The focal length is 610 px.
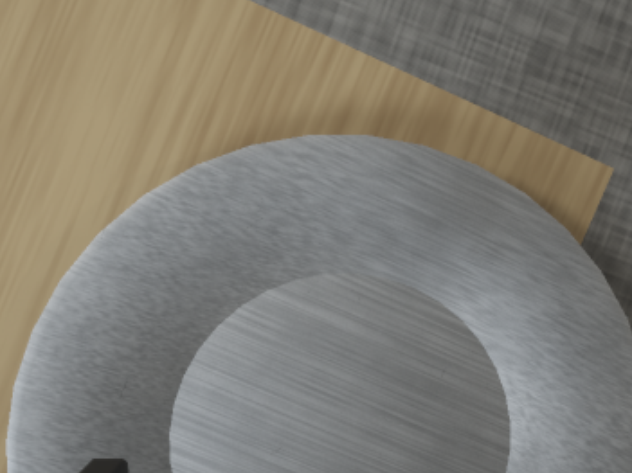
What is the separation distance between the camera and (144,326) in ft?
0.63

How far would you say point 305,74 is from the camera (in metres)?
0.20

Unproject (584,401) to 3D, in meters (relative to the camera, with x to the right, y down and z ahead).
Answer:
(0.084, 0.052, 0.182)

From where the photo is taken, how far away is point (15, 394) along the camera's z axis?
0.19 m

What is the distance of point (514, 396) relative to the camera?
191mm

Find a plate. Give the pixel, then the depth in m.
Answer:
[343,427], 0.195 m

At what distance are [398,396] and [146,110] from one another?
0.12 meters

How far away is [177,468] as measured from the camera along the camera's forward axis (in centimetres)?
19.9

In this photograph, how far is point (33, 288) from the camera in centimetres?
20.4

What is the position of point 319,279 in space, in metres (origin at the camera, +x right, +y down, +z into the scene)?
(0.002, 0.014, 0.195)

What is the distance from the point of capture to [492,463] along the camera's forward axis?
193 millimetres

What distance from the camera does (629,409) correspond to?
6.98 inches
